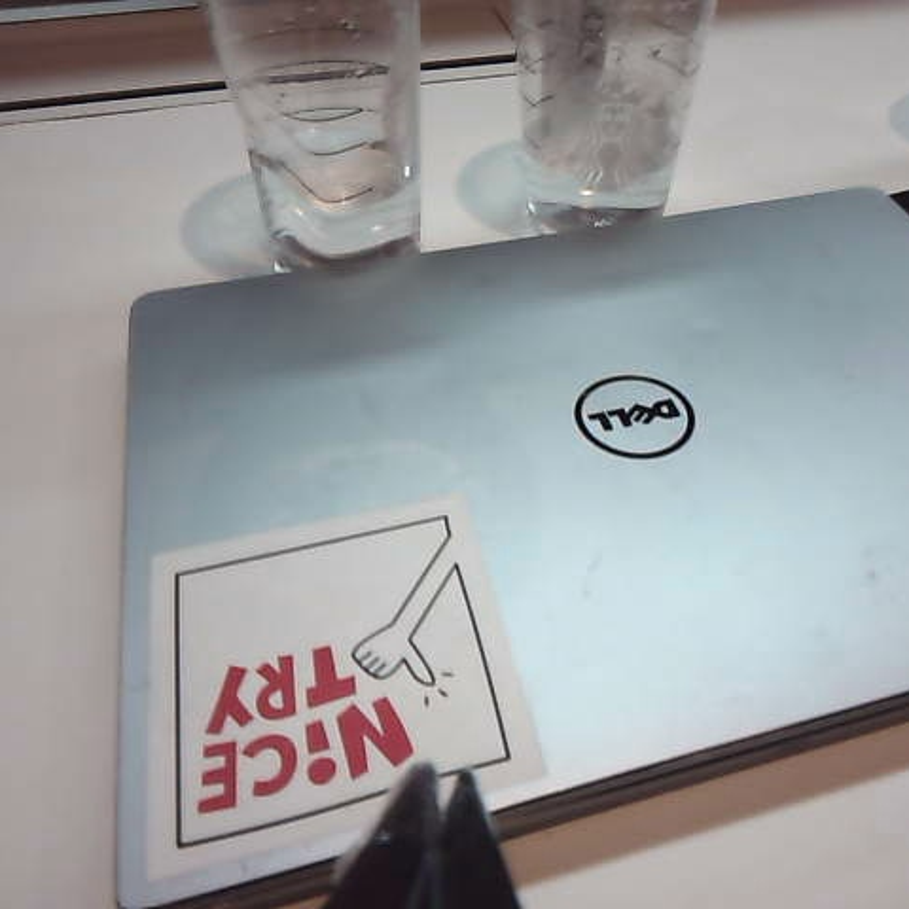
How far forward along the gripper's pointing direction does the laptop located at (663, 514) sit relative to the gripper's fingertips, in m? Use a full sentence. The forward distance from the fingertips along the approach axis to the laptop located at (663, 514) is 0.154 m.
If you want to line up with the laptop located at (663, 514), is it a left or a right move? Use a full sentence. Relative to my fingers, the laptop located at (663, 514) is on my right.
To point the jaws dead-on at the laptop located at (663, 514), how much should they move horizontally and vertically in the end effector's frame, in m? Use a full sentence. To center the laptop located at (663, 514) on the tool axis, the gripper moves 0.049 m to the right and 0.061 m down.
